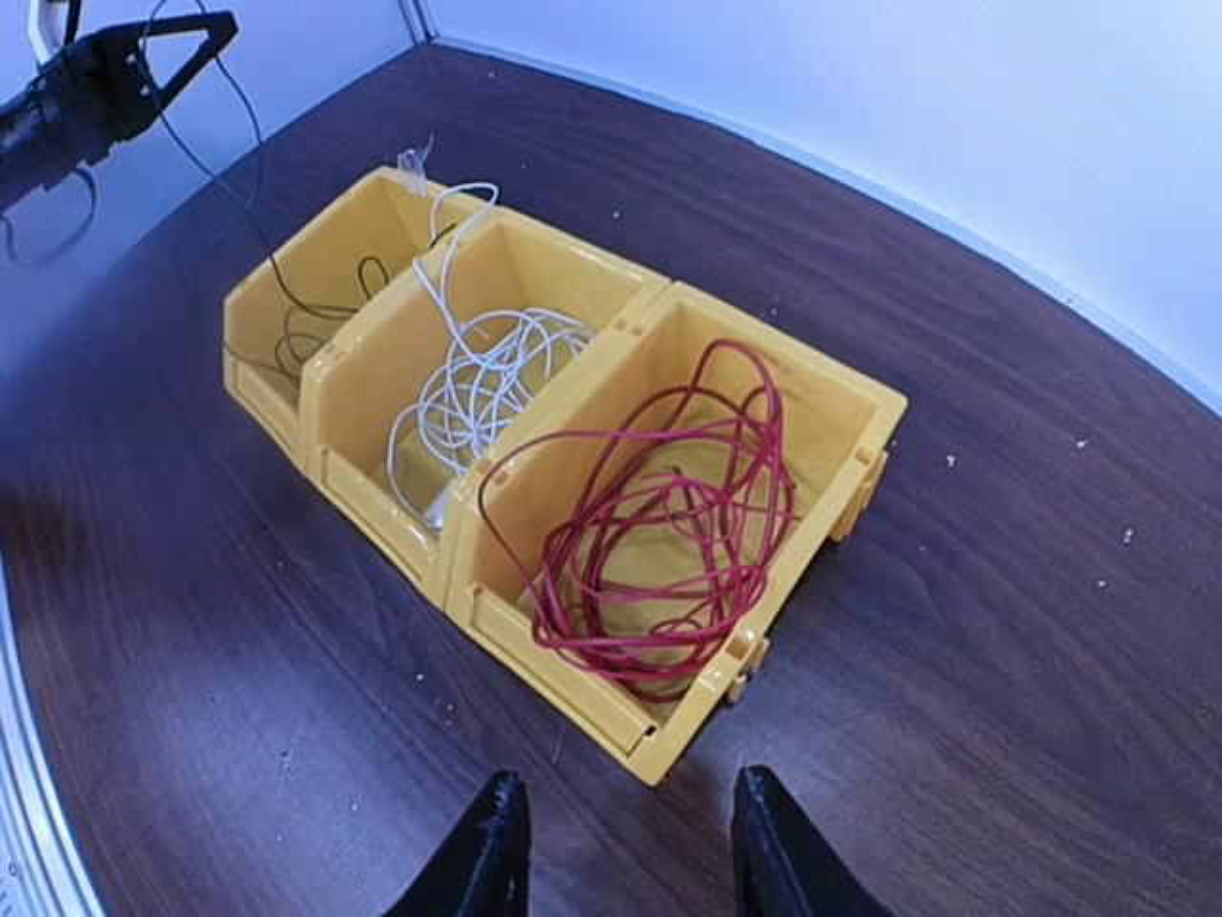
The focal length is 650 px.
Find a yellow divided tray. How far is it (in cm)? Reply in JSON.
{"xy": [655, 325], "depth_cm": 28.0}
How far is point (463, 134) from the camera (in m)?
0.540
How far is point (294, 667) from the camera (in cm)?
30.4
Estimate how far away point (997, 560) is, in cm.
28.1
